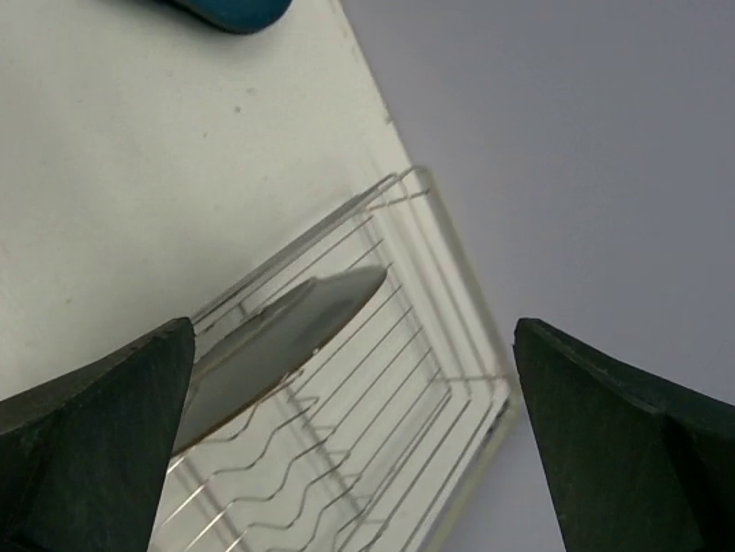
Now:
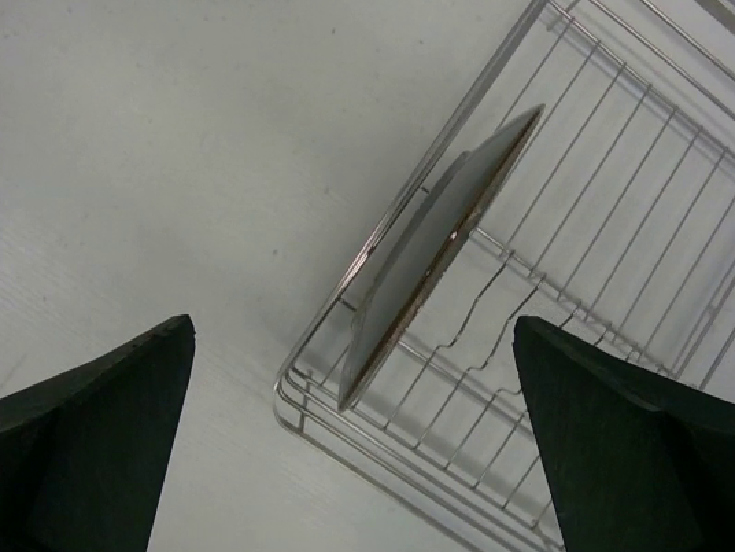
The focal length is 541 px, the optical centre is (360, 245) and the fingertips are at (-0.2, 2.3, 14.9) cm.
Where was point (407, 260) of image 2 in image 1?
[256, 359]
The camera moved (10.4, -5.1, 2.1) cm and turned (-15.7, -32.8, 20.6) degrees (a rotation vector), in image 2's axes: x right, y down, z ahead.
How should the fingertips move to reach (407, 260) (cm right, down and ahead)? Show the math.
In image 1: (256, 359)
Lens distortion: small
Without the rotation = (256, 359) rotated by (15.7, 32.8, -20.6) degrees = (594, 182)
Shift in x = 594 - 407 = 187 px
Pixels from centre = 594 - 360 = 234 px
Depth = (focal length × move right - pixels from centre × move ahead) / shift = (541 × 10.4 - 234 × 2.1) / 187 = (5626.4 - 491.4) / 187 = 5135 / 187 = 27.5 cm
Right of the camera = (x - centre x) × depth / focal length = (407 - 360) × 27.5 / 541 = 2.4 cm
Down from the camera = (y - centre y) × depth / focal length = (260 - 245) × 27.5 / 541 = 0.8 cm
Offset = (right, down, depth) - fingertips = (2.4, 0.8, 27.5) - (-0.2, 2.3, 14.9) = (2.6, -1.5, 12.6) cm
Would closing now pinch that exact spot? no
